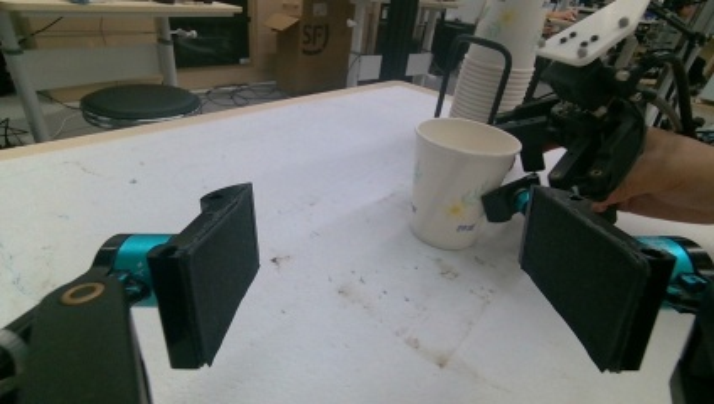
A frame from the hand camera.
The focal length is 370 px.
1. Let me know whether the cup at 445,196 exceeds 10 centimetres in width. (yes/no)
no
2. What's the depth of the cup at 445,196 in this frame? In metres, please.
0.250 metres
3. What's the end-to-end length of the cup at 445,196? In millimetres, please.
98 millimetres
